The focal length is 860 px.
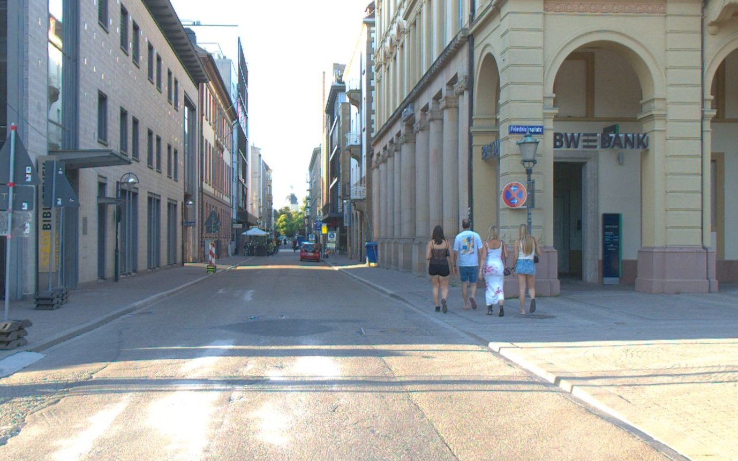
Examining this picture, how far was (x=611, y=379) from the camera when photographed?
898cm

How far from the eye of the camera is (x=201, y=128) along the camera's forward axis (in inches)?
2290

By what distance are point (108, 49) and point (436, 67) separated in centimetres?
1108

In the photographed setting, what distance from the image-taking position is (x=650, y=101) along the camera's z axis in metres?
21.8

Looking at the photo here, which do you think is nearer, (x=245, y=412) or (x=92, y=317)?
(x=245, y=412)

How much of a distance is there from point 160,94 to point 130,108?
7905mm

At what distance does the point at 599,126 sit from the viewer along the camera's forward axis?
25.6 m

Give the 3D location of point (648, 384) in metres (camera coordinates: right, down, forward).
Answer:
(2.74, 1.45, 8.67)

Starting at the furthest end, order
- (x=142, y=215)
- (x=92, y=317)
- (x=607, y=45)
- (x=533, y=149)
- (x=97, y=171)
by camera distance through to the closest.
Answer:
(x=142, y=215), (x=97, y=171), (x=607, y=45), (x=533, y=149), (x=92, y=317)

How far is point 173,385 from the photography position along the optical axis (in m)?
8.57

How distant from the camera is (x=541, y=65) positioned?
21.1m

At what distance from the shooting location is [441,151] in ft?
104

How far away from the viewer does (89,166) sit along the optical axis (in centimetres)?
2460

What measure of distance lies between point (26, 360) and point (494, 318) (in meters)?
8.42

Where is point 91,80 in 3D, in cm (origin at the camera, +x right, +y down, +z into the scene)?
(-857, -443, 2632)

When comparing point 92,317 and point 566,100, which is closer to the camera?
point 92,317

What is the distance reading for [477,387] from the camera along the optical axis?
8724 mm

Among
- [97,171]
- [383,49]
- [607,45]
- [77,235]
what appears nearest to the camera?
[607,45]

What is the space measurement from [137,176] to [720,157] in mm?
21157

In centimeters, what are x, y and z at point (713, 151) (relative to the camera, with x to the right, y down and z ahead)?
(1008, -220, 2589)

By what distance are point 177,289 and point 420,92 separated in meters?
12.8

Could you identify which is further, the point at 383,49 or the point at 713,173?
the point at 383,49

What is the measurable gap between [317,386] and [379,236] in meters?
40.7
